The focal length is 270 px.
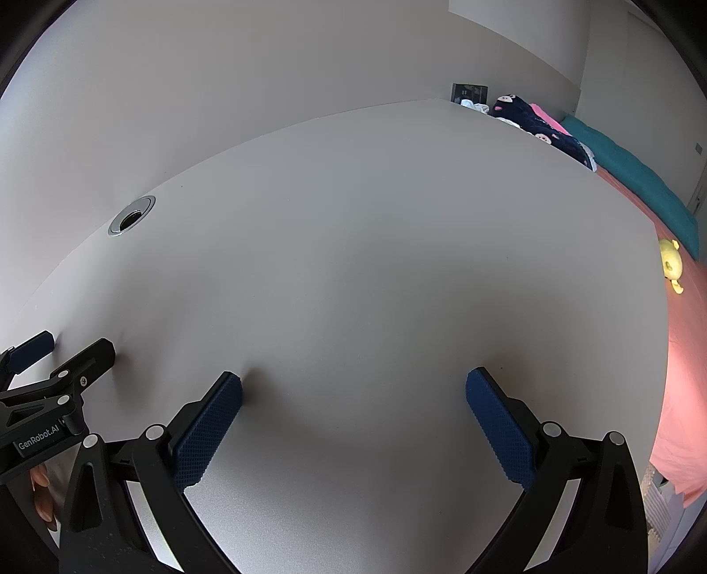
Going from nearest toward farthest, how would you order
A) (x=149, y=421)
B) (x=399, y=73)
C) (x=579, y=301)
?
(x=149, y=421) → (x=579, y=301) → (x=399, y=73)

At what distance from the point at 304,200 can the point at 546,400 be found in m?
0.201

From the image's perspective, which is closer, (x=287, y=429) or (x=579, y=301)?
(x=287, y=429)

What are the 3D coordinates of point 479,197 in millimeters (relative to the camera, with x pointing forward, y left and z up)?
(196, -105, 82)

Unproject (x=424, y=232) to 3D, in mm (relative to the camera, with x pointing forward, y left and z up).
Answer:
(168, -47, 42)

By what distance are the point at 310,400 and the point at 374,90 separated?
0.436m

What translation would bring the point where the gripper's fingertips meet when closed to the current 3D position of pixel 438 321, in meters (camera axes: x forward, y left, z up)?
(0.001, -0.041, 0.024)

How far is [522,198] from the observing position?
202mm

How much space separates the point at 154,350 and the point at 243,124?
0.906 ft

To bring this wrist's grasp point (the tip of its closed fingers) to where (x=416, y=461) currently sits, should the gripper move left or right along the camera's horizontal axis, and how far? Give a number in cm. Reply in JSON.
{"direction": "right", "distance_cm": 2.4}

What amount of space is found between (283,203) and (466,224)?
134 mm

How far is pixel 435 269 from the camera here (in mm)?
149

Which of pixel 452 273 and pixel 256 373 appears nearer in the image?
pixel 256 373

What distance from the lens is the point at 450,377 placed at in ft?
0.369

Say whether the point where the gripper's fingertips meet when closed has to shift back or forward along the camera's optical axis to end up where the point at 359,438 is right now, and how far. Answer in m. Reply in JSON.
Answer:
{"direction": "back", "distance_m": 0.031}

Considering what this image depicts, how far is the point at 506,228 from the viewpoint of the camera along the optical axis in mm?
173

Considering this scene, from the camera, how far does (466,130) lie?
11.96 inches

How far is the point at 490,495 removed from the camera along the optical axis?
0.079 meters

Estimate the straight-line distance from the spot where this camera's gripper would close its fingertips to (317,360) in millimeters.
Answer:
21

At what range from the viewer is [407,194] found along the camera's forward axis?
0.195 meters

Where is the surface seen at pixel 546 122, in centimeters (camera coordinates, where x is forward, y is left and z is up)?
(43.5, -48.0, 43.1)

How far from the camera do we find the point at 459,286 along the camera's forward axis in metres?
0.143

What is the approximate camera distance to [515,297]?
137mm

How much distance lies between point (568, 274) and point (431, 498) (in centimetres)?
17.0

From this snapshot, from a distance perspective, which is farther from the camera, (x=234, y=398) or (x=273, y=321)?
(x=273, y=321)

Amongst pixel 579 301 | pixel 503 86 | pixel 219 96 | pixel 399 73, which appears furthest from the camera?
pixel 503 86

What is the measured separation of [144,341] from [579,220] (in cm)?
36.8
